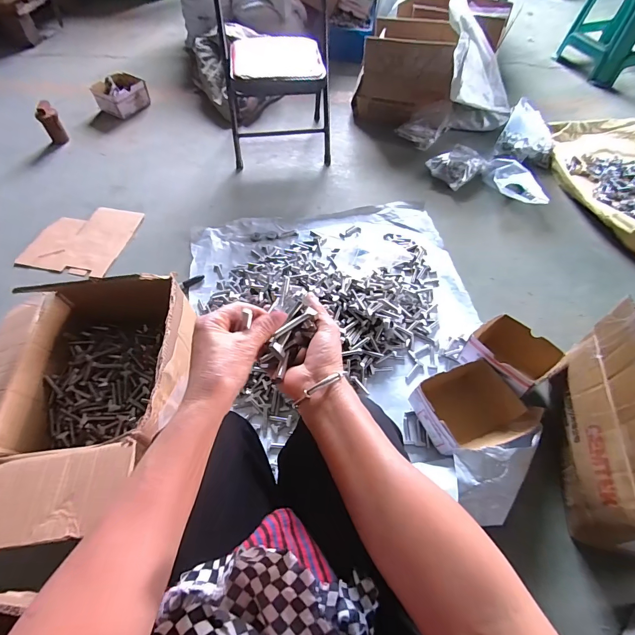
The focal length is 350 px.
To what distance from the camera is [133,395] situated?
27.11 inches

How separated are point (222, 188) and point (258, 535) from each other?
3.550 feet

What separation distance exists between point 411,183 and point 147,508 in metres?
1.168

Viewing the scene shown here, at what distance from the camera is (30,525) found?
478mm

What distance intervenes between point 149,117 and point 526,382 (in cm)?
163.4

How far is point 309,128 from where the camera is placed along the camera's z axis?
4.586ft

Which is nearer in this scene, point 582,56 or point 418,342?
point 418,342

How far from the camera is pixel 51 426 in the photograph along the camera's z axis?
0.656 meters

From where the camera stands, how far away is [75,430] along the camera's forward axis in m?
0.660

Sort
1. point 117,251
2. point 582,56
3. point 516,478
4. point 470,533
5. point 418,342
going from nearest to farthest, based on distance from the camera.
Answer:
point 470,533 < point 516,478 < point 418,342 < point 117,251 < point 582,56

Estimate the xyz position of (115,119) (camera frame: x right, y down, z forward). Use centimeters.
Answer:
(-81.4, -80.1, 143.0)

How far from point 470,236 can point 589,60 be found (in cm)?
128.7

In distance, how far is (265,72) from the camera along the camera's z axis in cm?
105.1

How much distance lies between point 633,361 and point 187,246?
3.317 ft

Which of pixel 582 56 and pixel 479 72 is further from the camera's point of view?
pixel 582 56

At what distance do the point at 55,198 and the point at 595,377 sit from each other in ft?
4.914

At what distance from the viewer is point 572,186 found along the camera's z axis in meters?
1.132

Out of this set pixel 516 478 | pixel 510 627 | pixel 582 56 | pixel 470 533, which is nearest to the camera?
pixel 510 627

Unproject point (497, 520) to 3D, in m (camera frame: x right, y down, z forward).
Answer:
(0.292, 0.329, 0.575)

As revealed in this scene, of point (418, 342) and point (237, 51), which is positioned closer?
point (418, 342)

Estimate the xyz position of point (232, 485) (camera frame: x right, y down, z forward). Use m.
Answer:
(-0.075, 0.148, 0.313)

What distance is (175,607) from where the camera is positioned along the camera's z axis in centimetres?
25.0

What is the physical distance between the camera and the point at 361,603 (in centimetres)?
28.6
